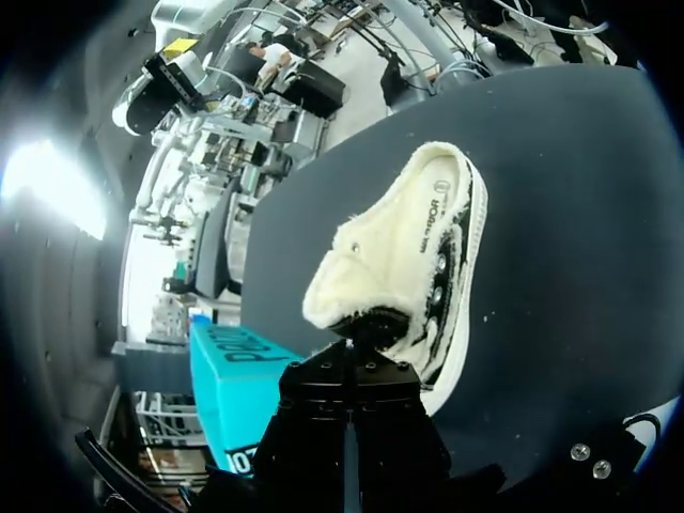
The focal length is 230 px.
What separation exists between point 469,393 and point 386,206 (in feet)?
0.612

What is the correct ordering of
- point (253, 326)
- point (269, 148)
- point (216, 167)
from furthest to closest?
point (216, 167)
point (269, 148)
point (253, 326)

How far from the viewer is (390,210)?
18.5 centimetres

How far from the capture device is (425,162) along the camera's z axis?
0.630 ft

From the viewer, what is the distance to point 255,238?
59.6cm

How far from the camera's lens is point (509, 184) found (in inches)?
6.45

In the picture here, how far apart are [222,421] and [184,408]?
3.549 meters

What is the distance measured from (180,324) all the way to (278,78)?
202.64 inches

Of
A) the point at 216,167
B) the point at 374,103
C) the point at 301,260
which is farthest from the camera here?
the point at 216,167

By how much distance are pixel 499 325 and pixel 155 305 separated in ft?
18.442

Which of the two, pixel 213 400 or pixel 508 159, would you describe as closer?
pixel 508 159

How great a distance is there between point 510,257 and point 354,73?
2549 mm

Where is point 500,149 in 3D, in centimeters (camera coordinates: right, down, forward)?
(15.6, -11.6, 17.0)

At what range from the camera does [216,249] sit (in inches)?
43.61

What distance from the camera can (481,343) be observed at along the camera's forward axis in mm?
166

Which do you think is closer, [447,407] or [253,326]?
[447,407]

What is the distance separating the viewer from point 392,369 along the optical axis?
83 mm

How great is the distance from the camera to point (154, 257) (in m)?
3.477

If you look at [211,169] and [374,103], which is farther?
[211,169]

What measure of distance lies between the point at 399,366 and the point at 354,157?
33.1 cm

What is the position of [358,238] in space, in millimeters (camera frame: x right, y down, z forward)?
(8, -17, 163)

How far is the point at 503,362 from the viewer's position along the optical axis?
0.479 feet

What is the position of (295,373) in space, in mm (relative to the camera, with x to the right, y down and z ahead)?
(-21, 44, 80)
